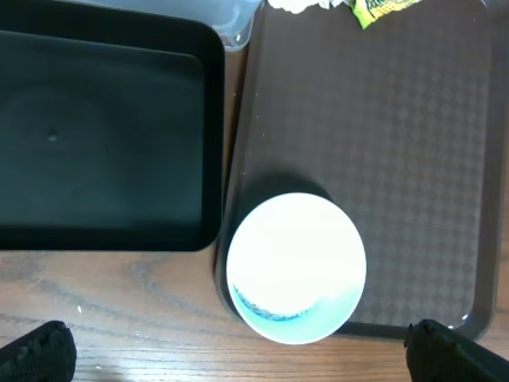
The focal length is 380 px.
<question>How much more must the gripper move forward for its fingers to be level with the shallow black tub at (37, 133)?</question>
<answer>Approximately 22.9 centimetres.</answer>
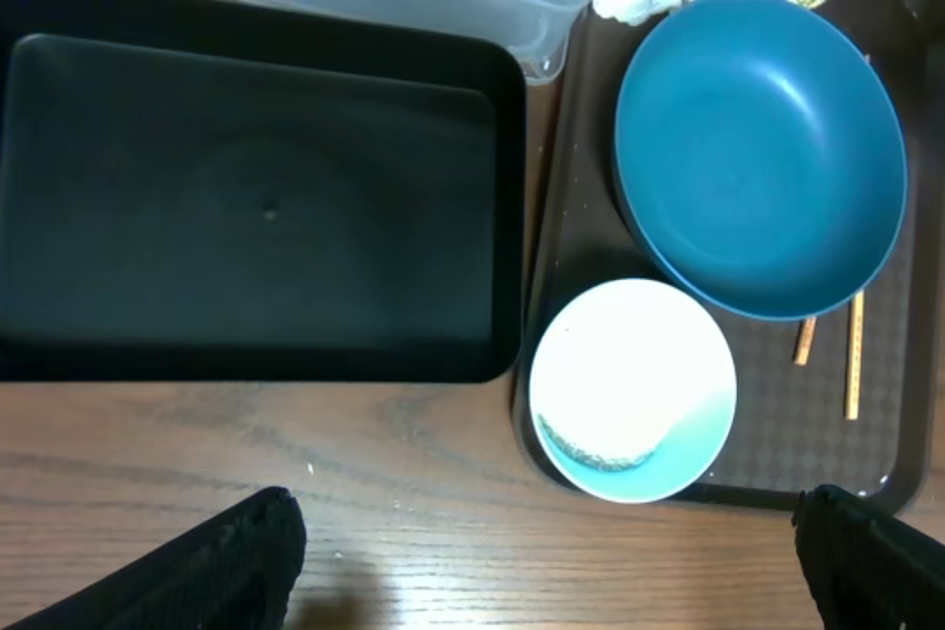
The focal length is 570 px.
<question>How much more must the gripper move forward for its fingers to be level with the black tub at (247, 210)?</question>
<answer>Approximately 22.8 centimetres.</answer>
